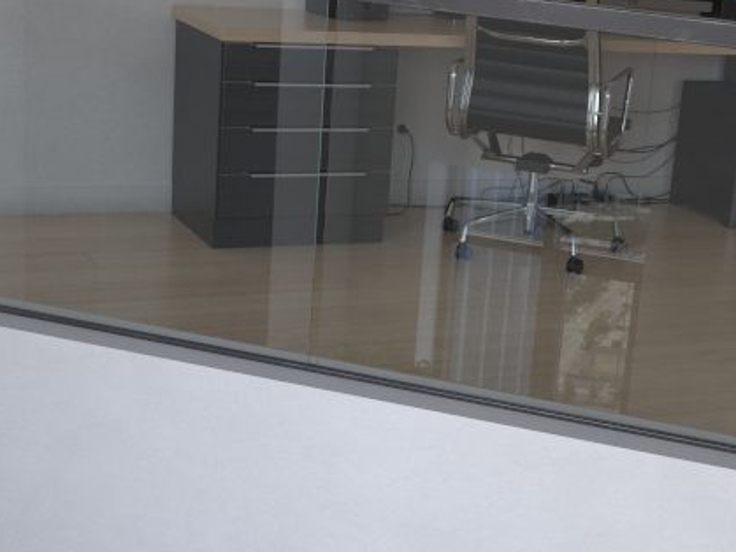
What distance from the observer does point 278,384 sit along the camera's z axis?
3543mm

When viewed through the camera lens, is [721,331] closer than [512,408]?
Yes

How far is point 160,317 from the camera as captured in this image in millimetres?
3740

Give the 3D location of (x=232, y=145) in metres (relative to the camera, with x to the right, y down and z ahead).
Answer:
(-0.30, -0.29, 3.56)

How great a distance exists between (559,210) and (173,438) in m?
1.07

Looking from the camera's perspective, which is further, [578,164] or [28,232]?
[28,232]

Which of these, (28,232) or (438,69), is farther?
(28,232)

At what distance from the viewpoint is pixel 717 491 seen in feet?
10.5

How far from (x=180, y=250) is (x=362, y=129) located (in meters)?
0.56

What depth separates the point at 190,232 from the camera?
3.66m

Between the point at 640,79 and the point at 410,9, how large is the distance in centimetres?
52

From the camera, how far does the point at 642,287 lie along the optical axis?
10.7 ft

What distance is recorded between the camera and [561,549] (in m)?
3.36

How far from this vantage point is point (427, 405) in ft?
11.3

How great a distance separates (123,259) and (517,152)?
1015 millimetres

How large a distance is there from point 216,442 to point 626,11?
1363 millimetres

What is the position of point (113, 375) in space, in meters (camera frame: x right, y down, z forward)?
(-0.59, 0.23, 3.71)

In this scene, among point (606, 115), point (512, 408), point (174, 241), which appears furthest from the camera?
point (174, 241)

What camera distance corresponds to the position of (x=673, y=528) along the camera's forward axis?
3.25 m

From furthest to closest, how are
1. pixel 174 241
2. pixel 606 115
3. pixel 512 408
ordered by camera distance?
pixel 174 241 → pixel 512 408 → pixel 606 115

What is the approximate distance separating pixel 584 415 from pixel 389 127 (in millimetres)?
759

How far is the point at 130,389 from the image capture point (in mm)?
3696

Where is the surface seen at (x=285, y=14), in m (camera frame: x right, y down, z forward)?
(-0.18, -0.57, 3.44)
